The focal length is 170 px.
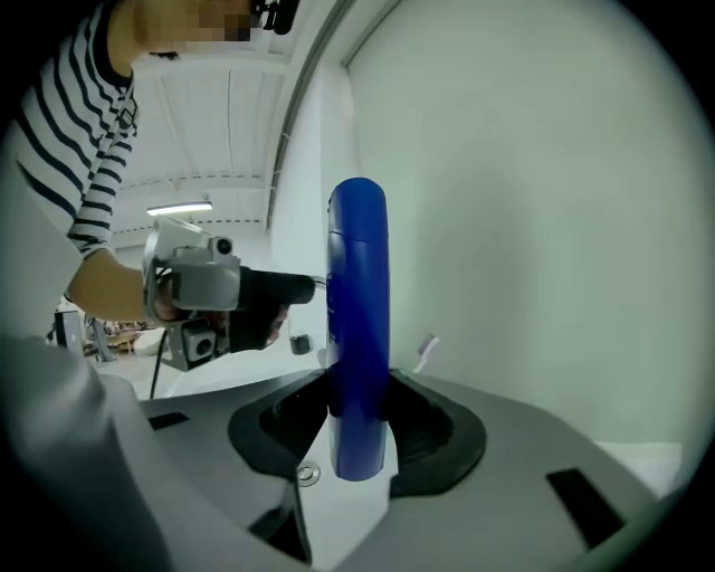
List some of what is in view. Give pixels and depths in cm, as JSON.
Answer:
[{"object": "bottle", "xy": [358, 323], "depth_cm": 7.7}]

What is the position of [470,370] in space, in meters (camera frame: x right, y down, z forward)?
(0.258, 0.195, 0.321)

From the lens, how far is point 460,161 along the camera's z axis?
11.50 inches

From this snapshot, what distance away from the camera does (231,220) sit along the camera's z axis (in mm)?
3414

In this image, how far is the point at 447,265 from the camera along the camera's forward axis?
362 mm

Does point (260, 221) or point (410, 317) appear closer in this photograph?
point (410, 317)

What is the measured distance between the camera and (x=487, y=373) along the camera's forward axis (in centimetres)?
28.8

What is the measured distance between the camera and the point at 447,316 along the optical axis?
1.220 feet

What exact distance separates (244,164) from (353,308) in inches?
116.32

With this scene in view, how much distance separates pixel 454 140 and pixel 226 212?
4333 millimetres

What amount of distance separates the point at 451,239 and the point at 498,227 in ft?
0.345

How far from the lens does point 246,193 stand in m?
2.533

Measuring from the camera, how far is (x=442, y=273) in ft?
1.228

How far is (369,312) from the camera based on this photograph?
0.255ft

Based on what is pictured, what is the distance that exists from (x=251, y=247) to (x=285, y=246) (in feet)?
10.196

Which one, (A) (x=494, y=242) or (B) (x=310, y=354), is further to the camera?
(B) (x=310, y=354)

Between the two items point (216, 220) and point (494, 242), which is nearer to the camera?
point (494, 242)

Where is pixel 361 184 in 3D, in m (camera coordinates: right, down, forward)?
(0.002, -0.051, 0.078)
